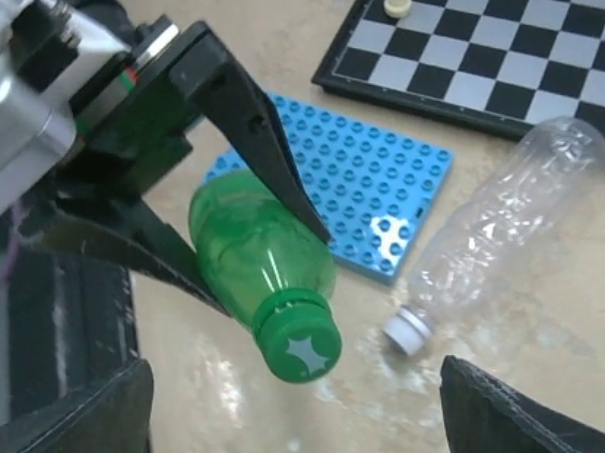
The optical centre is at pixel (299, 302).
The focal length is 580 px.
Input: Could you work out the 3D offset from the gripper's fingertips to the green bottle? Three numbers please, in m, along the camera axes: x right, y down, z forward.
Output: (-0.012, -0.032, 0.086)
